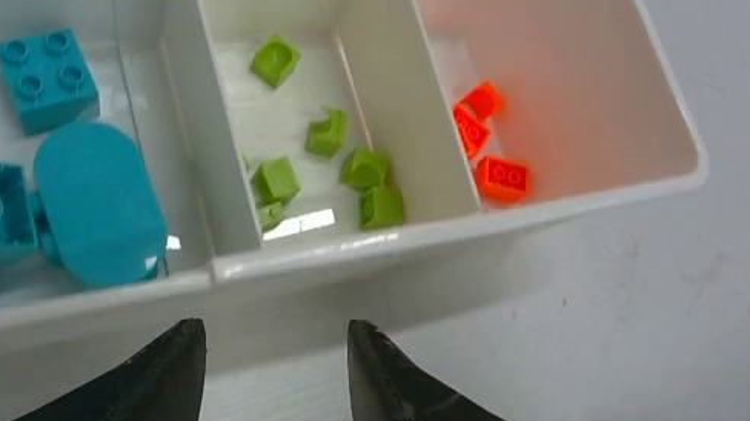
Considering the location of the orange lego at [500, 177], what displacement along the camera's left/right, up/down and forward/back would the orange brick at [483, 100] need to reach it?
A. 0.2 inches right, 1.6 inches down, 0.5 inches back
B. 0.2 inches right, 1.6 inches up, 0.5 inches back
=> A. 0.2 inches right, 1.6 inches down, 0.5 inches back
Taking the orange brick at [483, 100] as the fixed target, in which direction, right or left, must the green lego at [275, 62] travel within the frame?
A. left
B. right
=> B. right
With the gripper camera fixed, should the divider at [189, 62] be shifted right or left to centre it horizontally?
A. left
B. right
=> B. right
Is the green lego at [275, 62] small enough across to fit between gripper fingers set to 1.6 inches?
A. No
B. Yes
=> B. Yes
With the orange lego at [500, 177] as the reference, is the divider at [189, 62] down or up on screen?
A. down
B. up
=> B. up
In image coordinates, must the orange lego at [500, 177] move up or down to reach the green lego at [275, 62]?
A. up
B. down
=> A. up
